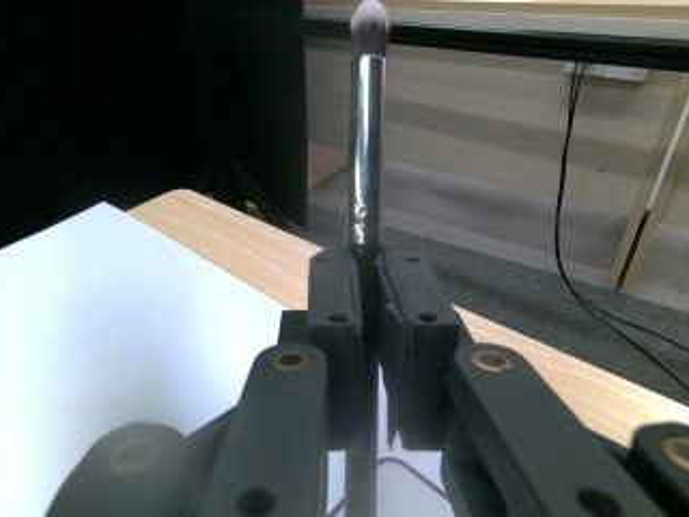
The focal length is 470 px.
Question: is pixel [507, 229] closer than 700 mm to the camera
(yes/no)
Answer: no

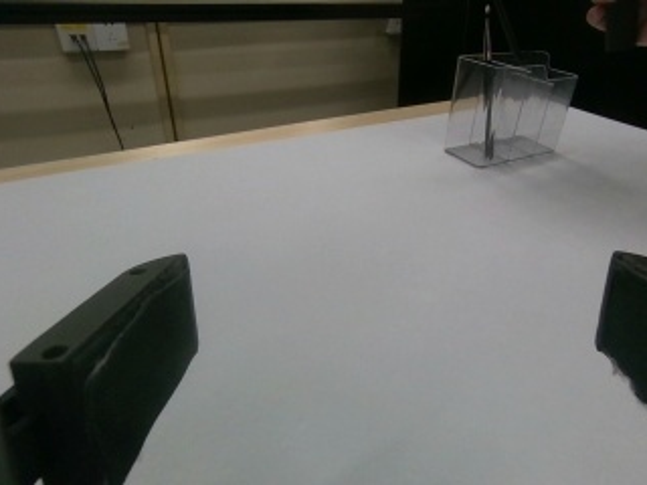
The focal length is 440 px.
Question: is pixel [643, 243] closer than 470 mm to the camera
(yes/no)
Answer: yes

